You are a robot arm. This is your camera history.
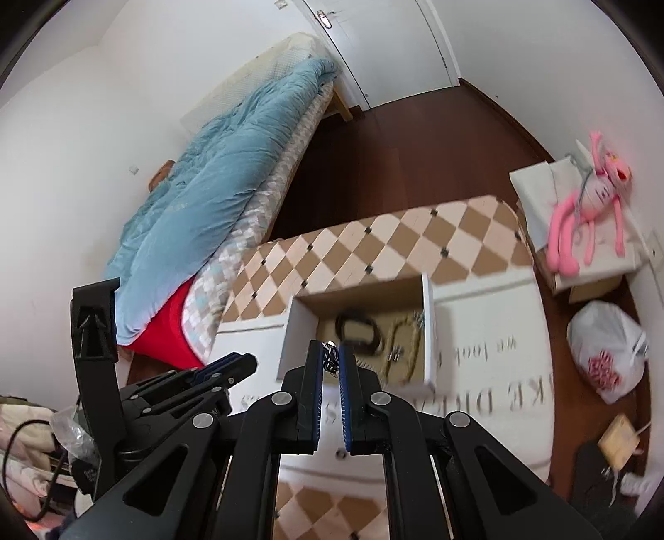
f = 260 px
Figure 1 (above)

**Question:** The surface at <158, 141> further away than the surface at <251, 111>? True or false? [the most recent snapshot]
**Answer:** True.

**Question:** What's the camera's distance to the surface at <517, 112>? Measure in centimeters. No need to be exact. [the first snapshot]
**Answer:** About 84 cm.

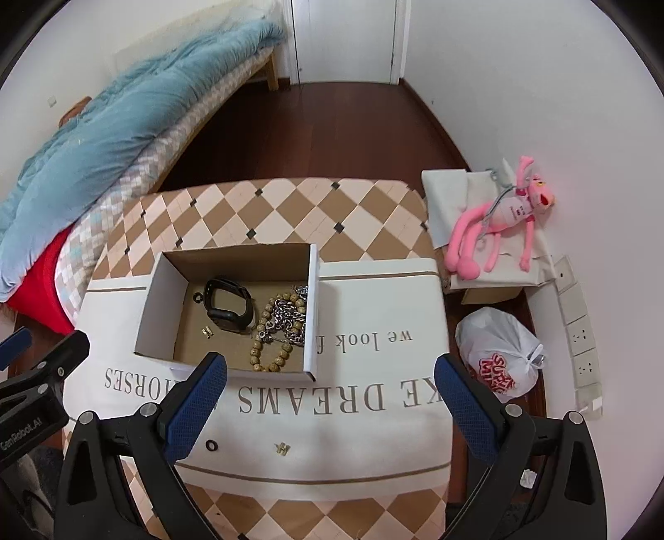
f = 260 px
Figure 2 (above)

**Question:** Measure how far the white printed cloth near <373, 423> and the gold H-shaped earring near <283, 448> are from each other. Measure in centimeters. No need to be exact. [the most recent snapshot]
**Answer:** About 9 cm.

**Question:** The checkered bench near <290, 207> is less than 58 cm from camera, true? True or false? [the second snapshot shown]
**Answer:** True.

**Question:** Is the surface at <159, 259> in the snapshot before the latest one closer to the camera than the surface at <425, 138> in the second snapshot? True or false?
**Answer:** True.

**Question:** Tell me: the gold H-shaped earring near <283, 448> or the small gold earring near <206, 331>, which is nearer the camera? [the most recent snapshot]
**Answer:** The gold H-shaped earring.

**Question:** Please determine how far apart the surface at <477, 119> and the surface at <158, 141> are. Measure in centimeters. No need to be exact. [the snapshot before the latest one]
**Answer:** About 275 cm.

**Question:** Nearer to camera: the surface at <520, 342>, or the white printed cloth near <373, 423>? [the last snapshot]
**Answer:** The white printed cloth near <373, 423>.

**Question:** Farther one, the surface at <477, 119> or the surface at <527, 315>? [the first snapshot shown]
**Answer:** The surface at <477, 119>.

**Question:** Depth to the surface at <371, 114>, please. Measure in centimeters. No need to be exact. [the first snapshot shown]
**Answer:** About 183 cm.

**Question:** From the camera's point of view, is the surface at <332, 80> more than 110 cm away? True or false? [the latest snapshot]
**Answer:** True.

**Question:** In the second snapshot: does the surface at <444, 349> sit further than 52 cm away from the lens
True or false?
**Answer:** False.

